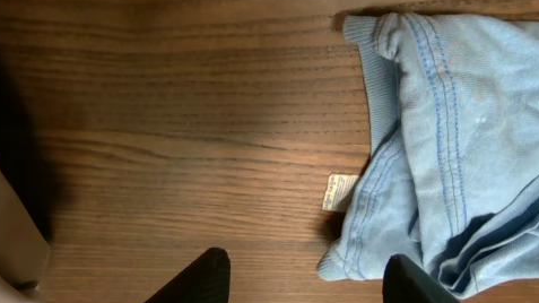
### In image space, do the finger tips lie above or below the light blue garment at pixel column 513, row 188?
Below.

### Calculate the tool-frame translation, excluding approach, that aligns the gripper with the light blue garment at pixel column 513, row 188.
122 millimetres right, then 50 millimetres down.

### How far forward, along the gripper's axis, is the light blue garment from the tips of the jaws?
~111 millimetres.

